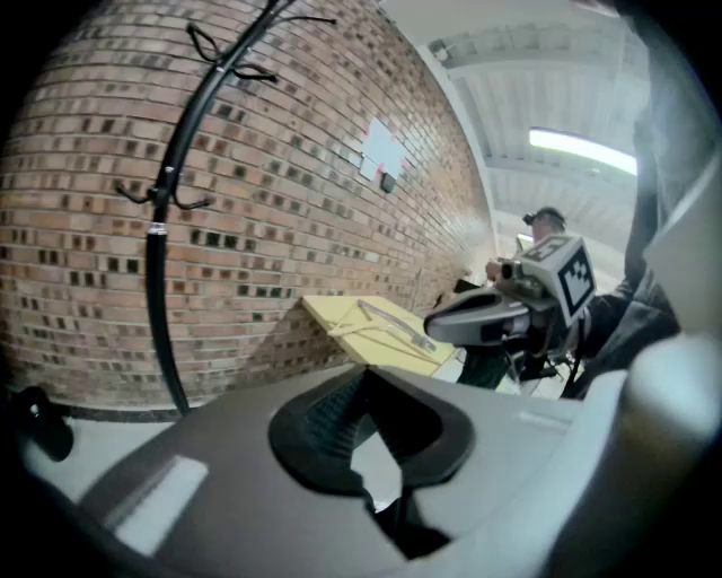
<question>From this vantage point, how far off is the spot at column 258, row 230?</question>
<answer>56 centimeters.</answer>
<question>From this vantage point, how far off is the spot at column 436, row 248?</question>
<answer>172 centimeters.</answer>
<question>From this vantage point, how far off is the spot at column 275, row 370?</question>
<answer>85 centimeters.</answer>
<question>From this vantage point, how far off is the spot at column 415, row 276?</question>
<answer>160 centimeters.</answer>
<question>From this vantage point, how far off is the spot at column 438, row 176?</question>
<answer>126 centimeters.</answer>
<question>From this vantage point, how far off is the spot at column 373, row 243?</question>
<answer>102 centimeters.</answer>
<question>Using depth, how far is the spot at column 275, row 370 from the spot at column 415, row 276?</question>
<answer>138 centimeters.</answer>
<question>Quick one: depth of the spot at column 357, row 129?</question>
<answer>64 centimeters.</answer>
